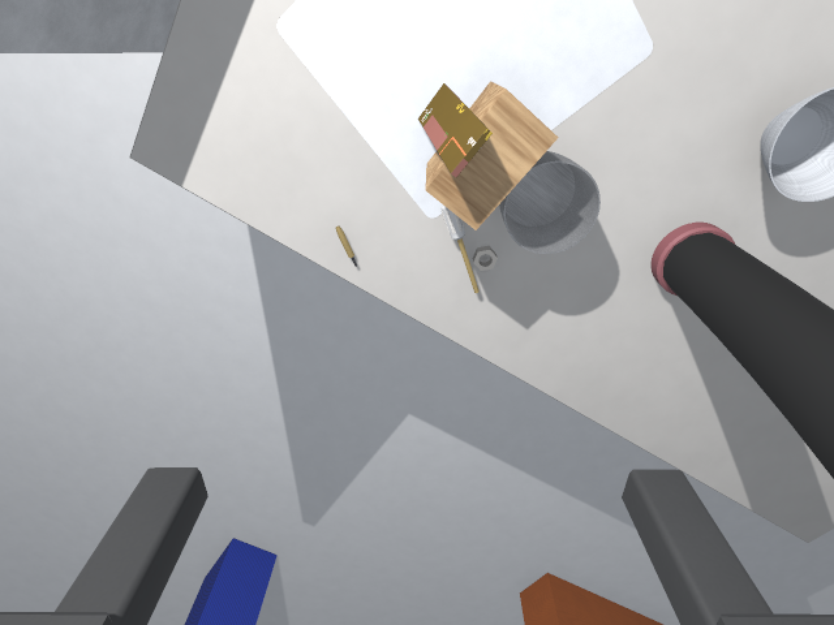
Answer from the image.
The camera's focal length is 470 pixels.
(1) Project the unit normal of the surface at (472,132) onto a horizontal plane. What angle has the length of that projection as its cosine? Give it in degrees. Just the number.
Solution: 15
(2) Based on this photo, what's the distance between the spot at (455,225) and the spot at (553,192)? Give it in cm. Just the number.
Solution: 11.7
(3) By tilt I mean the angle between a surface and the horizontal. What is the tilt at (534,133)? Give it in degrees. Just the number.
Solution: 0
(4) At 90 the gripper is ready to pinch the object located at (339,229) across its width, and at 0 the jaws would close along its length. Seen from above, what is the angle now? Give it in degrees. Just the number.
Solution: 69
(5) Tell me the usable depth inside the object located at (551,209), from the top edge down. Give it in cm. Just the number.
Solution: 7.3
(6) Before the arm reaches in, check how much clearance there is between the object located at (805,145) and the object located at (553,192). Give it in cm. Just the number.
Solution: 16.6
